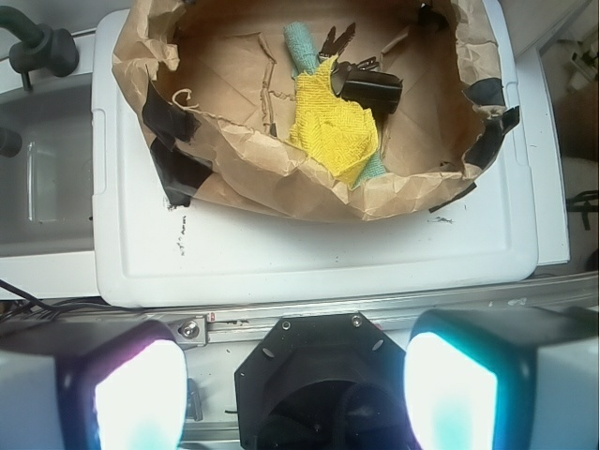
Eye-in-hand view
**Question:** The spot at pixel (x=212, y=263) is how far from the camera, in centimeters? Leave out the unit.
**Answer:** 27.4

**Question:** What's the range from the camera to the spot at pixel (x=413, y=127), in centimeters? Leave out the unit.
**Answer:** 27.8

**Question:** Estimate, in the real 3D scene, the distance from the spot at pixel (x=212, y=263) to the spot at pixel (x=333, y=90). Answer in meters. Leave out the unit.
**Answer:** 0.180

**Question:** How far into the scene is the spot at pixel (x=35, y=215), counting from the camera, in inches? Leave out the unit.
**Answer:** 11.2

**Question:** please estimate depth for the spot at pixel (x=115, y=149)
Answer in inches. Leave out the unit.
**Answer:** 11.0

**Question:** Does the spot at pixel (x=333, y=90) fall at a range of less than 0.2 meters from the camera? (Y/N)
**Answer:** N.

